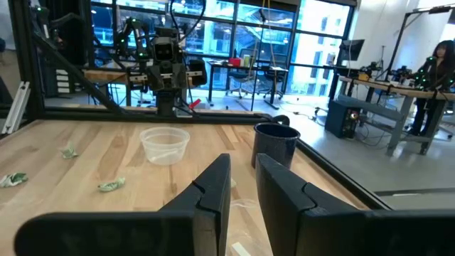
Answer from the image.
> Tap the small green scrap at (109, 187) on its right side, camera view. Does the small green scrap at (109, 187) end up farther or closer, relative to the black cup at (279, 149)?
Farther.
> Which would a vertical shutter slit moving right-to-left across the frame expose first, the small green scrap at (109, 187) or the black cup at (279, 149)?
The black cup.
